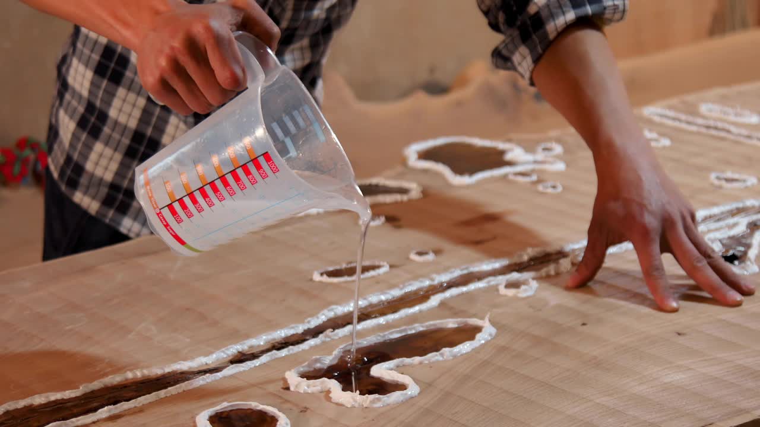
[INFO] object length the epoxy puddle at (385,361): 17.4 centimetres.
[INFO] point-to-point distance the epoxy puddle at (385,361)–the plastic measuring cup at (246,162): 21.7 centimetres.
[INFO] the white caulk border at (387,365) distance from lens: 101.0 centimetres.
